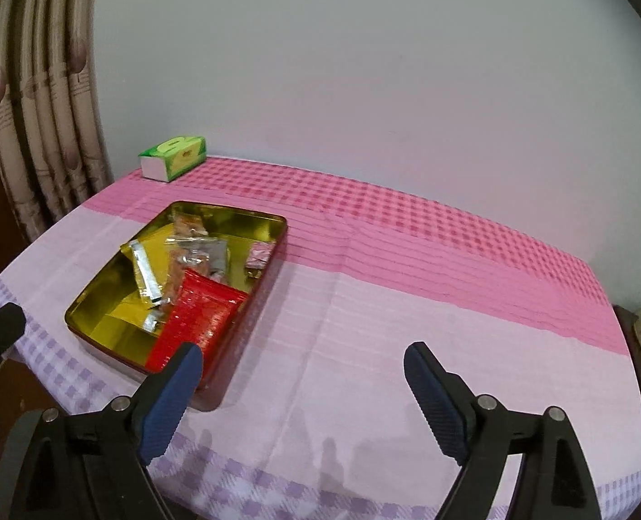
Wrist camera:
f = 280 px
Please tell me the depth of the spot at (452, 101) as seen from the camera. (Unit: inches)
16.7 in
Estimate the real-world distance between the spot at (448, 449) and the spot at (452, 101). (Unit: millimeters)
551 mm
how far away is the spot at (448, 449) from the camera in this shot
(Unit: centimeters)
6.5 cm
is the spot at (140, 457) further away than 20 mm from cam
yep
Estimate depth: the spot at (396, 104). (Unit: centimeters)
46.4 cm
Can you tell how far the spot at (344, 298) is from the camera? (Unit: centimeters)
31.9 cm
